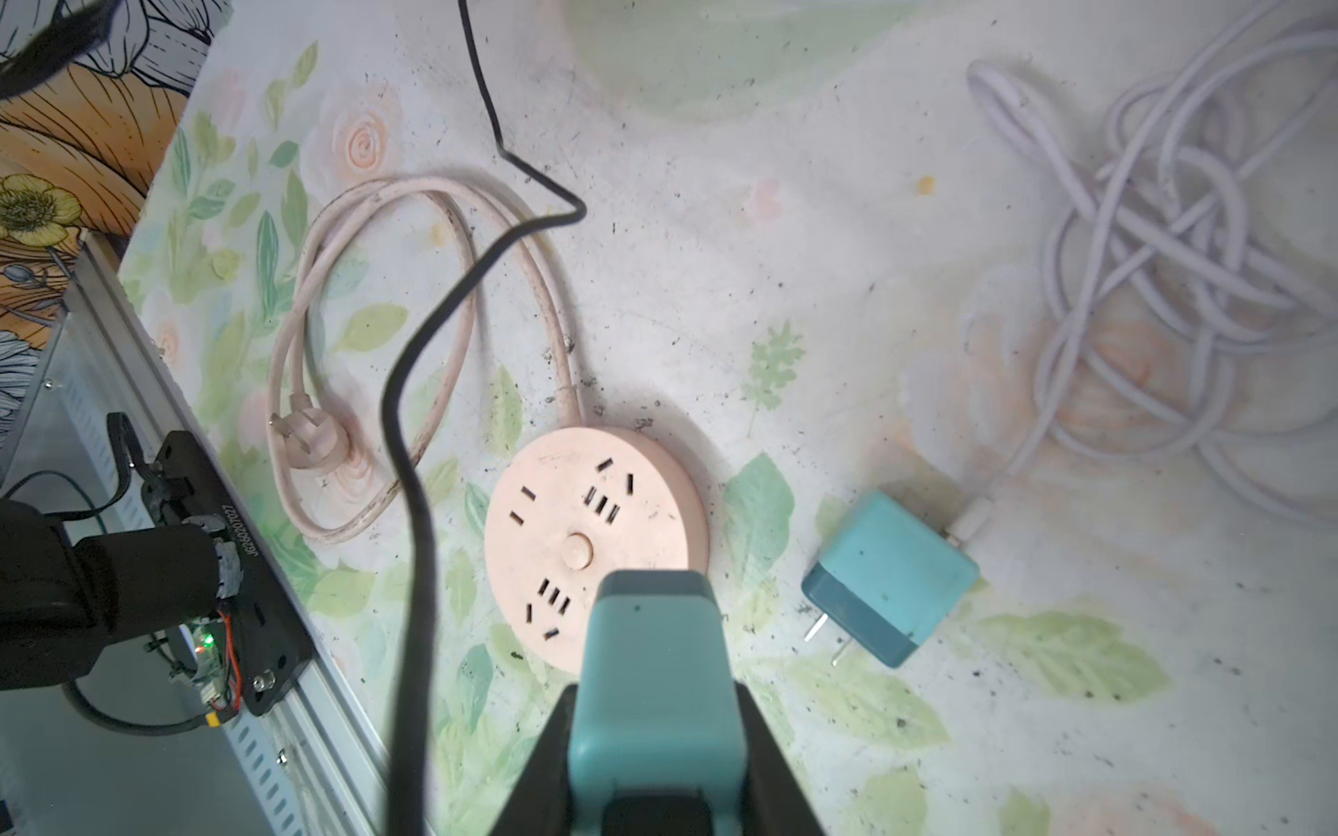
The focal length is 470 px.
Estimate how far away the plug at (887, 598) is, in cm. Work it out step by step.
Actual span: about 5.0 cm
Edges: (878, 658), (901, 506)
Span in the image = sqrt((901 - 878)^2 + (658 - 506)^2) = 154 px
Depth = focal length * actual span / span in the image = 470 * 5.0 / 154 = 15.3 cm
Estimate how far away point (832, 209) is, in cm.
19.1
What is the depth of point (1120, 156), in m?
0.141
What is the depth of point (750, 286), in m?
0.203
